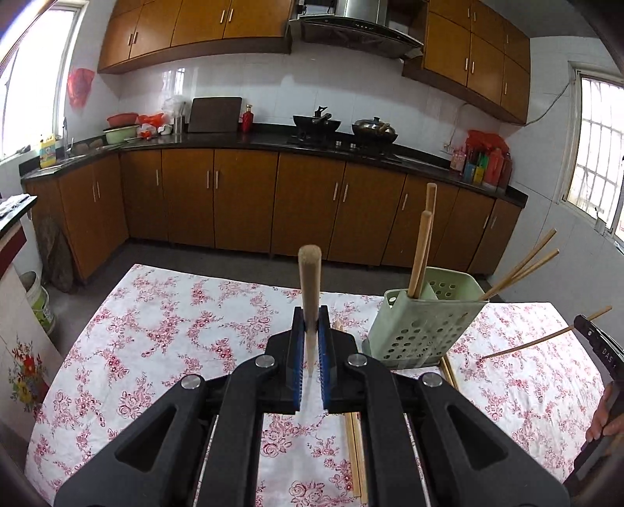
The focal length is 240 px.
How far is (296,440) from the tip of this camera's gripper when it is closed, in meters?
0.182

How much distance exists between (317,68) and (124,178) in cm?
156.8

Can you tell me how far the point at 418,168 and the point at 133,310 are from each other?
60.57 inches

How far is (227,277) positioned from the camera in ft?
4.493

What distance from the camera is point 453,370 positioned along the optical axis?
30.0 centimetres

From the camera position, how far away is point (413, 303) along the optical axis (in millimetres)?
225

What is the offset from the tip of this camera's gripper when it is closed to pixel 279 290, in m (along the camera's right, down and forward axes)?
(-0.055, 0.029, 0.283)

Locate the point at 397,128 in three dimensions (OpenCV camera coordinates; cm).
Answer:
(67.4, -97.8, 161.7)

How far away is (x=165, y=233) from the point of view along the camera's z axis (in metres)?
1.441

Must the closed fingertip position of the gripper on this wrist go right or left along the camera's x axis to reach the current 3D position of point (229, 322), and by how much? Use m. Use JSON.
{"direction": "left", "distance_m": 0.121}

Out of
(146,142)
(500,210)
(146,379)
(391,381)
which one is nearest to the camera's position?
(391,381)

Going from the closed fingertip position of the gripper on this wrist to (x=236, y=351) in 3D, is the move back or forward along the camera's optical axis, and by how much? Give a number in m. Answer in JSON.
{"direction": "forward", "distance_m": 0.163}

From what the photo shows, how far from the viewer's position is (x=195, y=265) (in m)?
1.412

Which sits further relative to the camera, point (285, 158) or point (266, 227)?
point (266, 227)

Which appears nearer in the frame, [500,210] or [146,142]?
[146,142]

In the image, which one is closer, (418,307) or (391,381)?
(391,381)

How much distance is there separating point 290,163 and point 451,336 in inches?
46.66

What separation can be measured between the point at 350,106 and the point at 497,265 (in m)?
1.791

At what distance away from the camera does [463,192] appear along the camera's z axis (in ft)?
4.336

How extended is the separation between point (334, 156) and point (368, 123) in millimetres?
386

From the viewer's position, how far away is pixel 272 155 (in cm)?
121.8

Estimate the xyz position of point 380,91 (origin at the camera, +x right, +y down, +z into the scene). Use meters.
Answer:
(0.523, -1.229, 1.471)

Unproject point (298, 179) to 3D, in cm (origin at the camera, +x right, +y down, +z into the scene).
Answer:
(-7.4, -41.1, 129.4)

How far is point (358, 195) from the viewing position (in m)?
1.349

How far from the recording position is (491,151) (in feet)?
4.582

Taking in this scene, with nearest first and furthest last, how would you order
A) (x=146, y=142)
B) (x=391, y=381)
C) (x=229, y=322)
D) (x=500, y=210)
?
(x=391, y=381), (x=229, y=322), (x=146, y=142), (x=500, y=210)

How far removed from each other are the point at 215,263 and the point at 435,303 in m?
1.444
